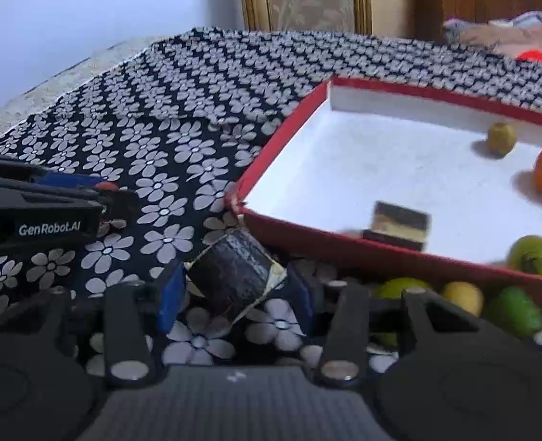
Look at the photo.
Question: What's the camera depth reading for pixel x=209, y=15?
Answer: 35.9 inches or so.

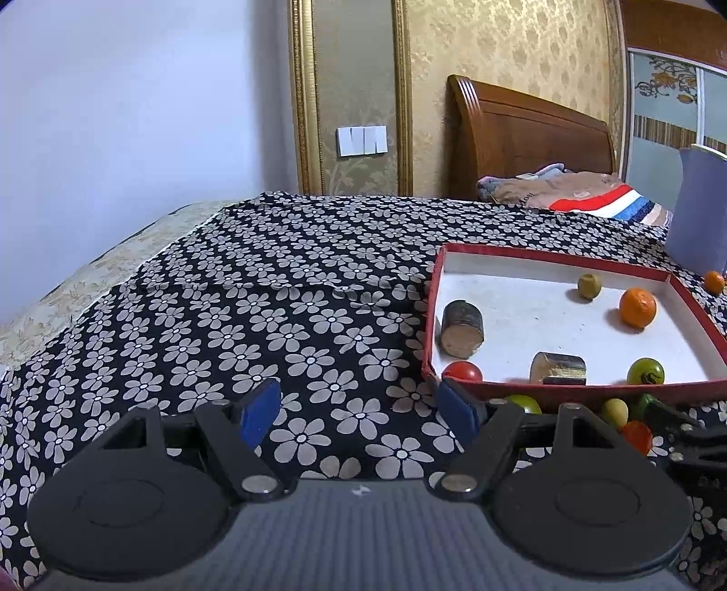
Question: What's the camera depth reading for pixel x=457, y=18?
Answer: 38.0 inches or so.

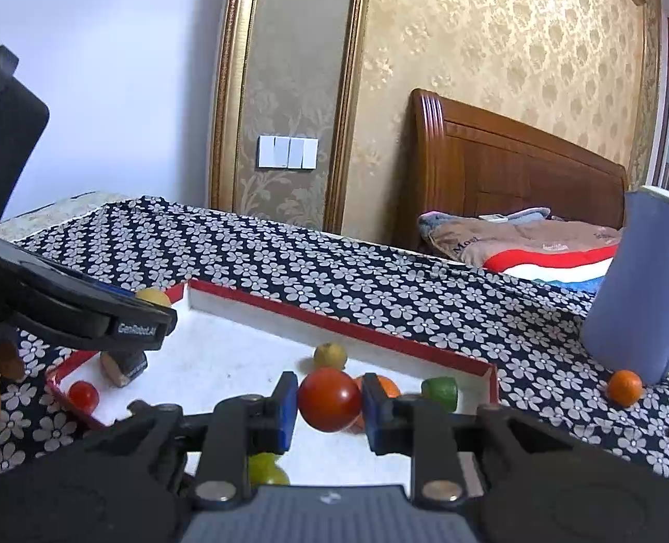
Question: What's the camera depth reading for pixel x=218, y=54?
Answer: 34.9 inches or so.

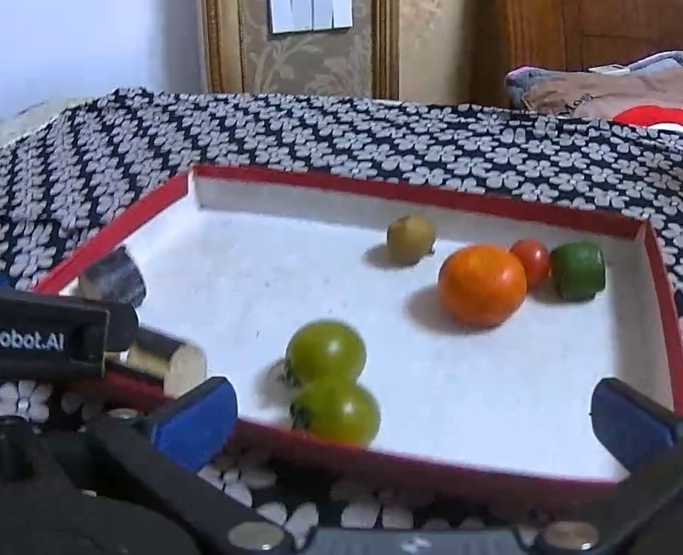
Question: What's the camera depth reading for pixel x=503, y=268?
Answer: 10.0 inches or so.

